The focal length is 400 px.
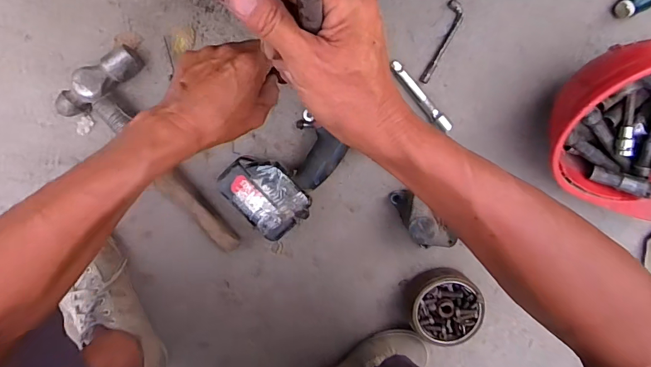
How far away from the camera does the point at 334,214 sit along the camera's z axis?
59.8 cm

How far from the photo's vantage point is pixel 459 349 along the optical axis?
635 millimetres

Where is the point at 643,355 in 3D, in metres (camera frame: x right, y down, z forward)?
(0.195, 0.105, 0.246)

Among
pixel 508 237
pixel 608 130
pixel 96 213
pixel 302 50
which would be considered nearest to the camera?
pixel 302 50

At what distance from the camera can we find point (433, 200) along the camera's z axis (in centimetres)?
28.8

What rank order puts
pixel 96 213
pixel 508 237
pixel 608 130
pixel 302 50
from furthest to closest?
pixel 608 130 > pixel 96 213 > pixel 508 237 > pixel 302 50

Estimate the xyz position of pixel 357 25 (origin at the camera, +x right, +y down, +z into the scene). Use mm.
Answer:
(19, -96, 243)

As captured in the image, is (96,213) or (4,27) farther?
(4,27)

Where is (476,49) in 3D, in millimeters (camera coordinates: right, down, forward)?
(213, -189, 566)

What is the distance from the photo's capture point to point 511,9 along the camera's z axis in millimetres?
562

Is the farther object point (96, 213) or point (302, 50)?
point (96, 213)

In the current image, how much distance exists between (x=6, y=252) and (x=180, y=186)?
0.280m

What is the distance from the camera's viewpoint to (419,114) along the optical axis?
57.1cm

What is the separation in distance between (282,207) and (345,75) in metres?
0.294

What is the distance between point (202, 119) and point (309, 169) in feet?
0.670

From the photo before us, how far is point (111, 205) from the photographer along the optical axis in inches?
13.02

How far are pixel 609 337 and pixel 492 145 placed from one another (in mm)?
371

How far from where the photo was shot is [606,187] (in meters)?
0.551

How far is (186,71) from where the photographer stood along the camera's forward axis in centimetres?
37.8

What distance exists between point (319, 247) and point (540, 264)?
375 millimetres

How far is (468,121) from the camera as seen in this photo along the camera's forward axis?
0.585m

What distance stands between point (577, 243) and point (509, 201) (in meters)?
0.051

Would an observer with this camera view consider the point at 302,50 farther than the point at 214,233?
No
